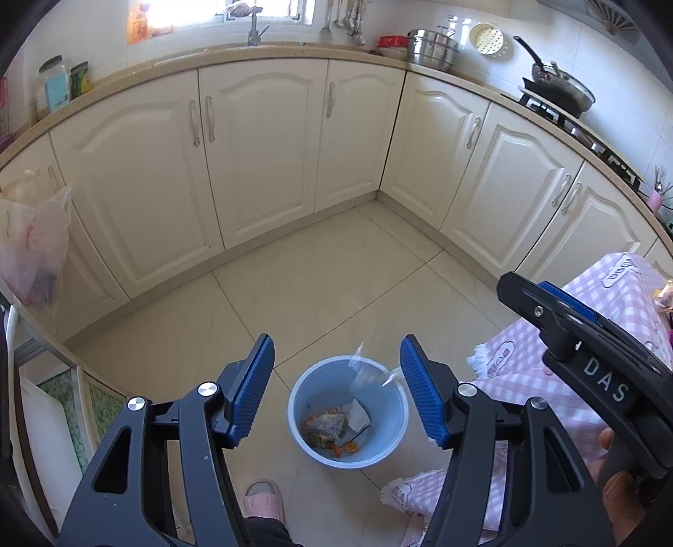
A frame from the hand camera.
is the surface at (505, 411) more distant from the lens than the surface at (260, 425)
True or false?

False

Estimate the camera's range to the surface at (370, 202). Use cm.

~139.7 cm

In this picture, how far from the camera is the surface at (541, 242)? Use cm.

~77.4 cm

